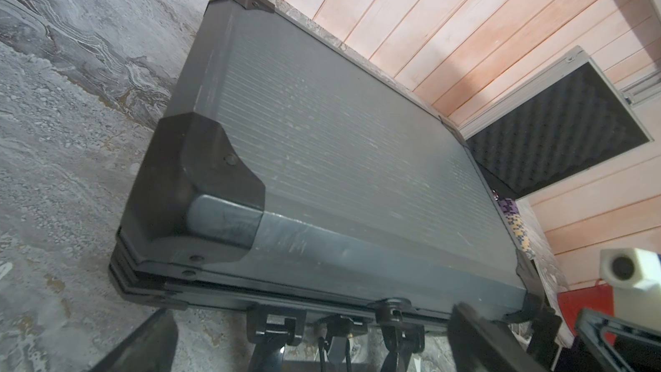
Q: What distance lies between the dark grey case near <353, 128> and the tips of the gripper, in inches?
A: ~5.7 inches
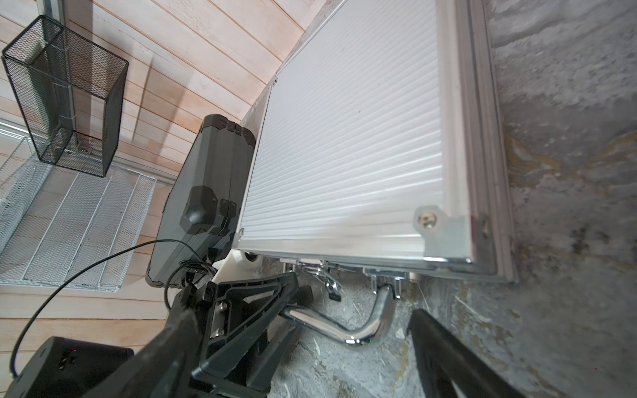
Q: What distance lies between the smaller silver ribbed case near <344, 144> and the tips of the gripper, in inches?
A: ~3.7 inches
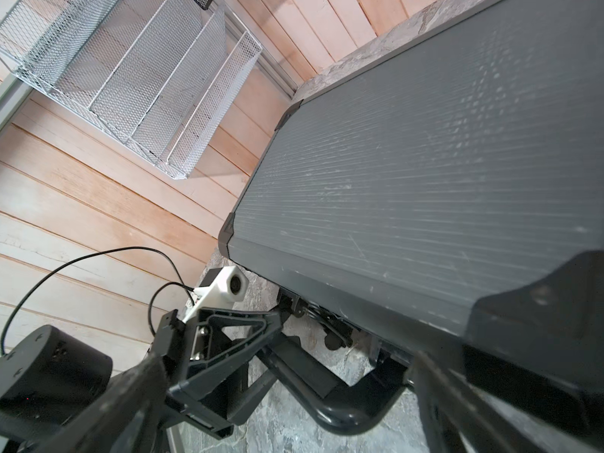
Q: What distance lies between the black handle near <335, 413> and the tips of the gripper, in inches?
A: ~2.7 inches
